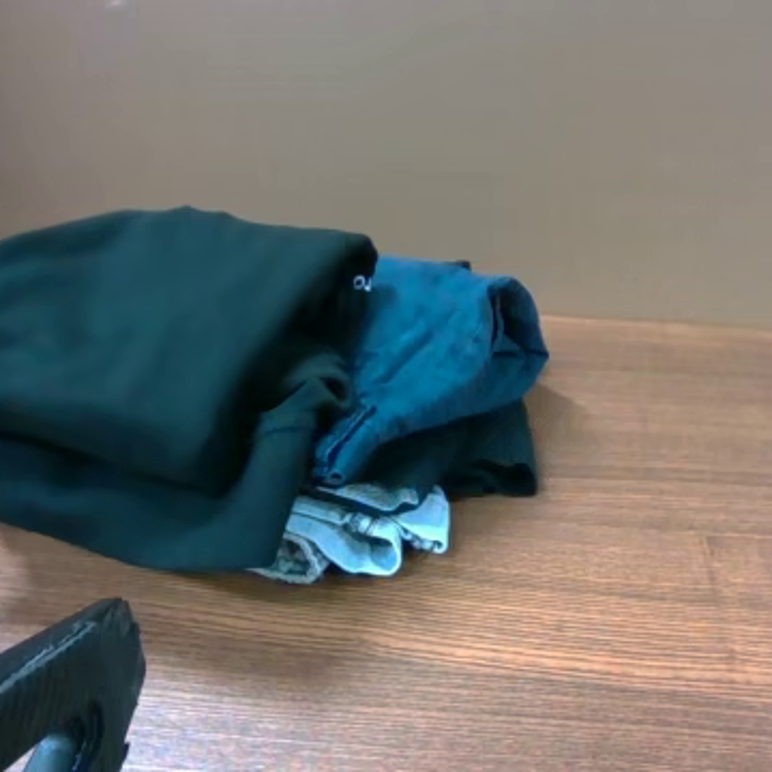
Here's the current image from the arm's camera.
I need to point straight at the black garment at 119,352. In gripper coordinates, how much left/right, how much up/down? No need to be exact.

Left by 6 inches; down by 2 inches.

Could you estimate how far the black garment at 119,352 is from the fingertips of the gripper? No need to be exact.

~11 inches.

